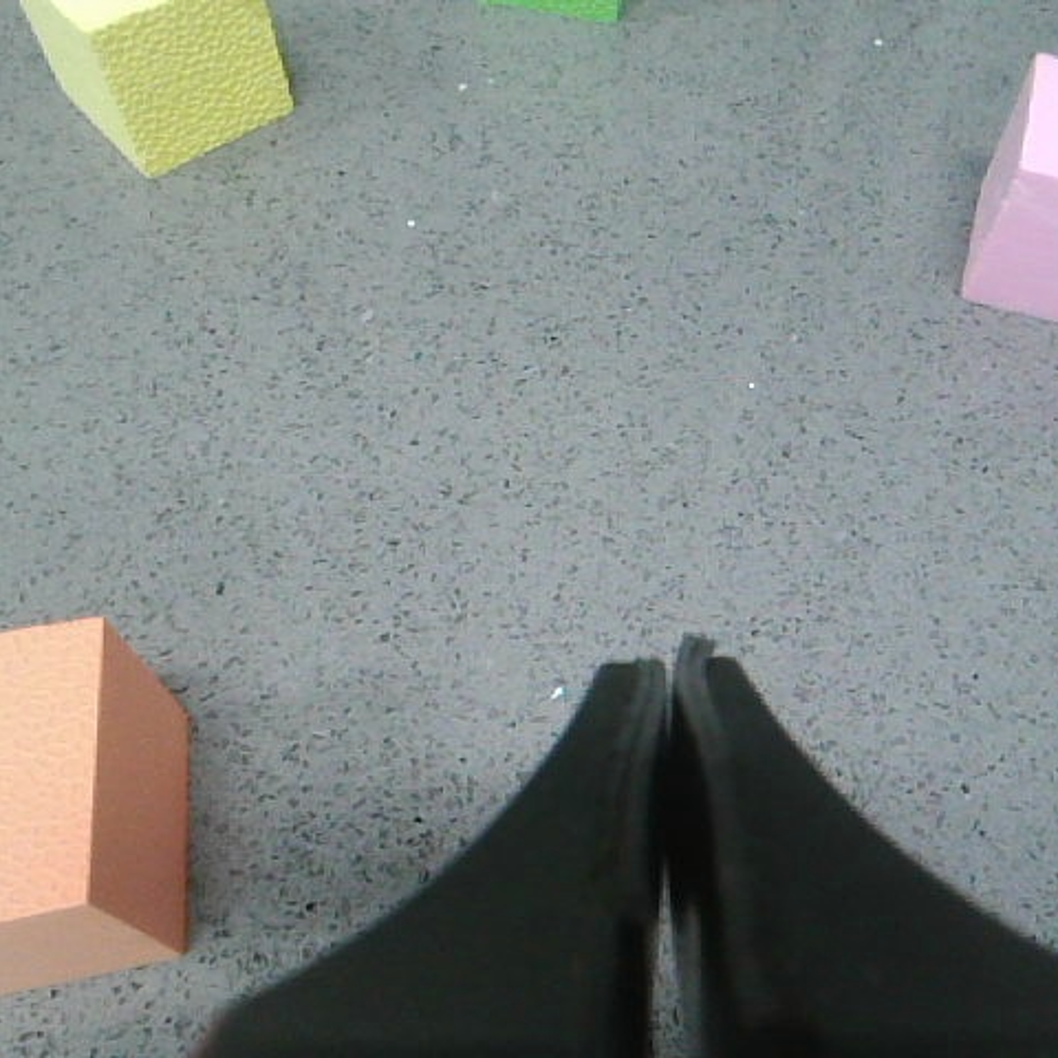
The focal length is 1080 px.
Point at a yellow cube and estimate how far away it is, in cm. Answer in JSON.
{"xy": [173, 78], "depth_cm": 36.6}
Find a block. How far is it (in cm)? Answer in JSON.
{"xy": [76, 748], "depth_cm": 21.7}
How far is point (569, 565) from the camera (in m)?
0.314
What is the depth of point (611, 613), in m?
0.307
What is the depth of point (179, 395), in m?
0.338
